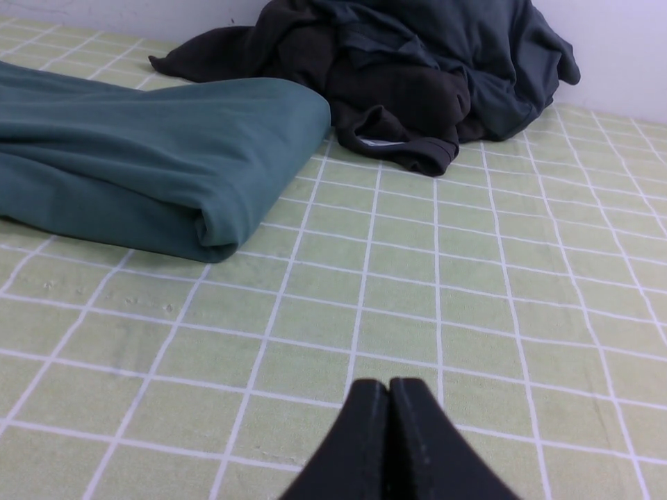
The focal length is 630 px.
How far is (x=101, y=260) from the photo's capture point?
0.391m

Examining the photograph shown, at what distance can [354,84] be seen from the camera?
596mm

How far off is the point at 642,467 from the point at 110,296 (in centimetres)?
29.5

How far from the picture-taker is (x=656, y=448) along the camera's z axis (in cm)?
31.3

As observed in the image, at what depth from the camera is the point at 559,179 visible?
582mm

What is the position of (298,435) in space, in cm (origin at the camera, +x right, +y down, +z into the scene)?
(-1.6, 8.7, 29.6)

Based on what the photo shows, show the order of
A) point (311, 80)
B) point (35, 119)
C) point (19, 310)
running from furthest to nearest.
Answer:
point (311, 80), point (35, 119), point (19, 310)

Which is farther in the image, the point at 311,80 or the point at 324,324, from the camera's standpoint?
the point at 311,80

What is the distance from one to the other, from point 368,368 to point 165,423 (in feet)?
0.354

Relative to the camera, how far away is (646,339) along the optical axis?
0.389 m

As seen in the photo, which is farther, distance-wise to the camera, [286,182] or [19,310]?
[286,182]

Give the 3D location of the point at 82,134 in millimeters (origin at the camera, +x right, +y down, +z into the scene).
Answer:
(-161, -74, 417)

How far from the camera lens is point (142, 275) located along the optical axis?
15.12 inches

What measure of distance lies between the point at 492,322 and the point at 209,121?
25.2cm

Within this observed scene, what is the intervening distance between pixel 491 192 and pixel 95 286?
0.330 metres

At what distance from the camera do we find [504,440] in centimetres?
30.7

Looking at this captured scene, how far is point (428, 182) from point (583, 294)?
0.568 ft

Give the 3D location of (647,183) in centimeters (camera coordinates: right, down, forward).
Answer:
(30.3, -6.4, 59.8)

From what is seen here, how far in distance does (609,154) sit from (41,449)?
0.588 m

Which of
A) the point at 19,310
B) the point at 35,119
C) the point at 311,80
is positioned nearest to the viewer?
the point at 19,310

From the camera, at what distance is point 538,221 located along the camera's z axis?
1.662 feet

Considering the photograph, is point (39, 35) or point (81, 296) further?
point (39, 35)

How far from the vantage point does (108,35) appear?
760 millimetres
